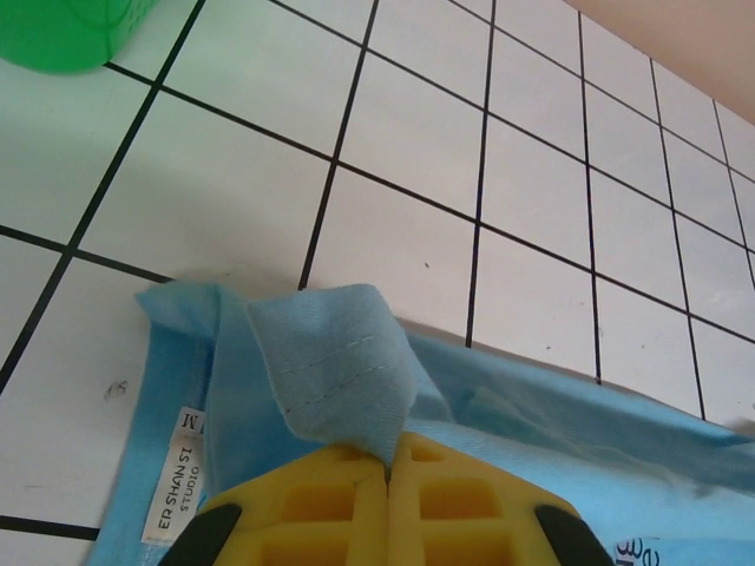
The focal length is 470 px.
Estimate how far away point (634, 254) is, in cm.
35.9
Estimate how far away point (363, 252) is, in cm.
25.5
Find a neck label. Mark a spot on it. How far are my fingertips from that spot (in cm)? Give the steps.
Where the fingertips would meet: at (382, 455), depth ≈ 9.4 cm
Neck label: at (171, 484), depth ≈ 18.1 cm
Ahead = object depth − fingertip depth = 18.1 − 9.4 = 8.7 cm
Right of the fingertips ≈ -8.1 cm
Down from the fingertips ≈ 4.3 cm
Distance = √(ahead² + right² + down²) = √(8.7² + (-8.1)² + 4.3²) = 12.6 cm
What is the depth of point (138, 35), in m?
0.243
